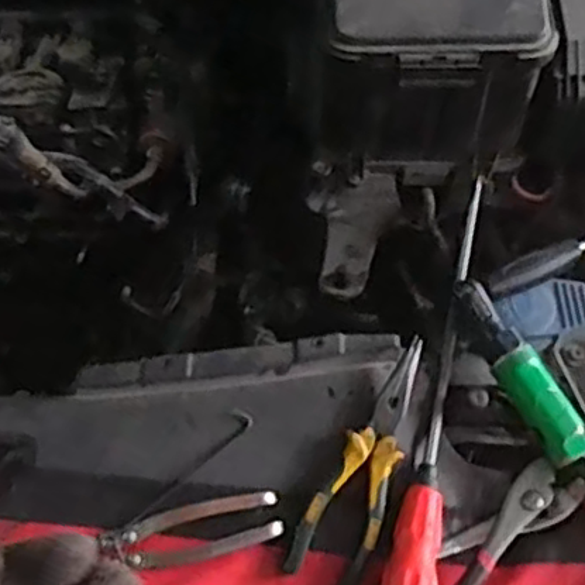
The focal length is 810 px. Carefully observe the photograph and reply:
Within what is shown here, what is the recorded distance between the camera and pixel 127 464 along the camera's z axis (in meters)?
0.615

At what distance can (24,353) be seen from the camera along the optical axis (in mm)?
1115

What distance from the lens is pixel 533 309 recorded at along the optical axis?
0.665m

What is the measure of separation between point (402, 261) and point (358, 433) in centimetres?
39.5

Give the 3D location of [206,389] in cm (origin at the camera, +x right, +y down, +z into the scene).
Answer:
(-6.7, 7.5, 62.6)

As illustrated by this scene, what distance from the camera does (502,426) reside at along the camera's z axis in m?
0.654

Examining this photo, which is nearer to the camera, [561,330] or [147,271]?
[561,330]

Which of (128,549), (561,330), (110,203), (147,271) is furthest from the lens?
(147,271)

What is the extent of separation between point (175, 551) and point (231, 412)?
0.109 m

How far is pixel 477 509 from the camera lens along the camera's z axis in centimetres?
62.2

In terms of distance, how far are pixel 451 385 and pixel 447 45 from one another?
11.47 inches

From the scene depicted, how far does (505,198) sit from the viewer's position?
0.867 m

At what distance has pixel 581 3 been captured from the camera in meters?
0.785

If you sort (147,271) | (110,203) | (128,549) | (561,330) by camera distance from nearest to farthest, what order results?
(128,549) < (561,330) < (110,203) < (147,271)

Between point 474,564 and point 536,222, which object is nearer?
point 474,564

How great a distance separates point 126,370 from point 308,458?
0.156 meters

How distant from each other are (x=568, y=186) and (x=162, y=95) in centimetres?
43.6

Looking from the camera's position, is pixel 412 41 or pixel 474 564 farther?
pixel 412 41

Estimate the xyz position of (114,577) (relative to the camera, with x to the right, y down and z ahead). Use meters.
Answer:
(-0.082, 0.131, 0.372)

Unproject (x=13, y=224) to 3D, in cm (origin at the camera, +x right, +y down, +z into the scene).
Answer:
(-34.5, -8.4, 98.3)

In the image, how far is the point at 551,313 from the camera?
66.6cm

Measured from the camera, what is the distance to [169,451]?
0.617 m

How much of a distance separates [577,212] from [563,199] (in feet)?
0.070
